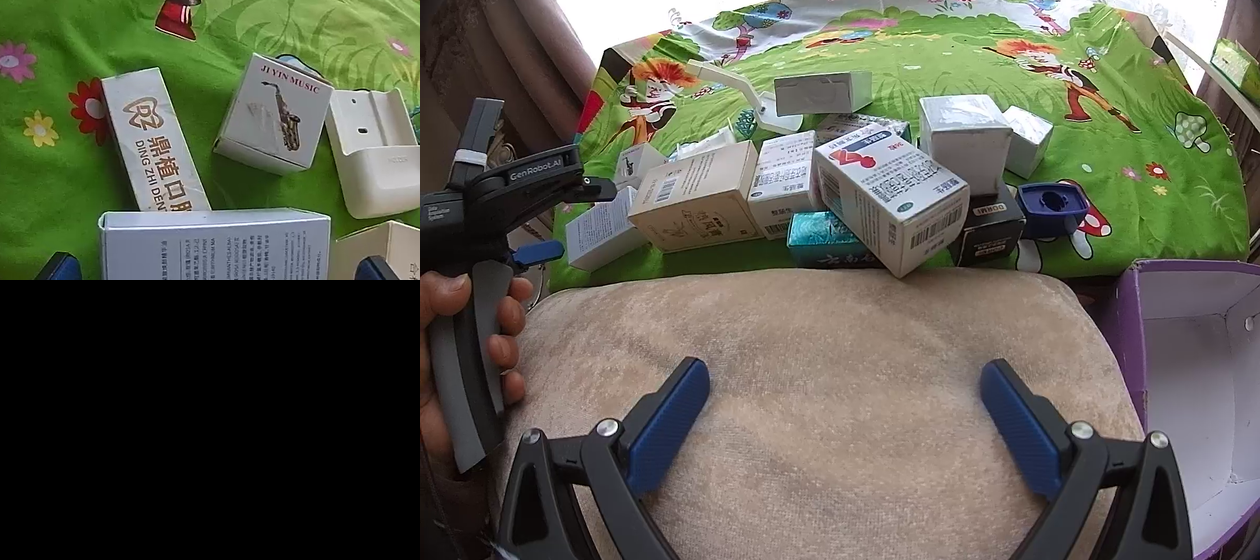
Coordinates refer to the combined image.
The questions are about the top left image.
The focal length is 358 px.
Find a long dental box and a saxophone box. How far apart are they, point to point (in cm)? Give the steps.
Long dental box: pixel (153, 141), depth ~ 15.7 cm
Saxophone box: pixel (272, 120), depth ~ 14.6 cm
Difference across the image ~ 5.2 cm
Depth difference = 15.7 - 14.6 = 1.1 cm
Straight-line distance = sqrt(difference across the image**2 + depth difference**2) = sqrt(5.2**2 + 1.1**2) = 5.3 cm
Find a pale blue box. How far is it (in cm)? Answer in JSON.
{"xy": [214, 274], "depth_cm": 11.5}
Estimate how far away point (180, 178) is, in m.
0.155
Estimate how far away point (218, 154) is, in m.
0.181
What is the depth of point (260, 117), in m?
0.146
